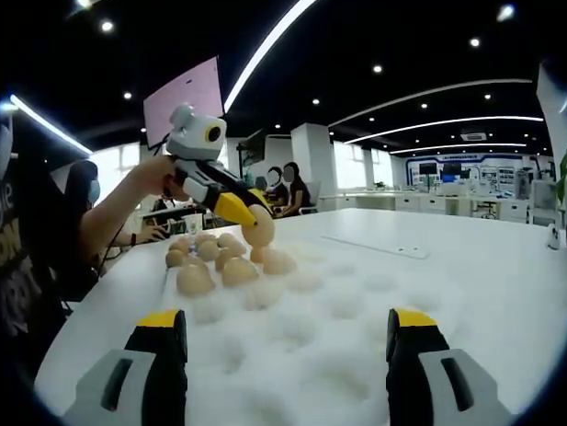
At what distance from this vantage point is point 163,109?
2.791 ft

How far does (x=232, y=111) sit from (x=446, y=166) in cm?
560.5

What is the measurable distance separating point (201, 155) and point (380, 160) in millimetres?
7063

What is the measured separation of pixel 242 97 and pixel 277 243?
12.304ft

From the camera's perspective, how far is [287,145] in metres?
5.517

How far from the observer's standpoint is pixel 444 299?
0.372 feet

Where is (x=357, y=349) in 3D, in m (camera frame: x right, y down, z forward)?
(0.046, 0.083, 0.091)

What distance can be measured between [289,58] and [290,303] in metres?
3.147

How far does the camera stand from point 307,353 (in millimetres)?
95

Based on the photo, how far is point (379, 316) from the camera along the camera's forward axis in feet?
0.388

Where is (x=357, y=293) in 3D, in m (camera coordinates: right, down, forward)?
(0.069, 0.075, 0.163)

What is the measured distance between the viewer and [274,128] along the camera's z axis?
4.861m

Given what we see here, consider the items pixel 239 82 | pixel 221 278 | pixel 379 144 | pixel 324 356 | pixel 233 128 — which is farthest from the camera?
pixel 379 144

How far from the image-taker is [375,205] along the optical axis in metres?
3.090

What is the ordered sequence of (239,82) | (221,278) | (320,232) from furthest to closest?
(239,82)
(320,232)
(221,278)

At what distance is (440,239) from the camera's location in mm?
352

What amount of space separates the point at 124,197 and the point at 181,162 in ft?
0.423

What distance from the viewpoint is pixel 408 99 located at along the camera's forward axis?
296.4 centimetres

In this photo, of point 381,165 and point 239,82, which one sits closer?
point 239,82

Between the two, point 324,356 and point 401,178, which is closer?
point 324,356

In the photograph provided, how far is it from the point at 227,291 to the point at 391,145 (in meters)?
7.300

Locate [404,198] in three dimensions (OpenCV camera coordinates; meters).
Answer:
(1.720, -0.230, 2.373)

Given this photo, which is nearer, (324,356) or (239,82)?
(324,356)
